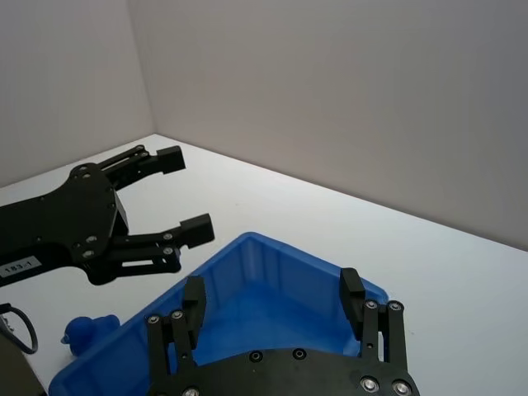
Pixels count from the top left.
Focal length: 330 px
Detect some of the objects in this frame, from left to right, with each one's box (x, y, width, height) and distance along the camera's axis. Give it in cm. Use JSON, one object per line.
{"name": "blue plastic bin", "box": [49, 233, 311, 163], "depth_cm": 39.7}
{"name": "blue rubber duck", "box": [61, 315, 59, 41], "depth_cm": 32.3}

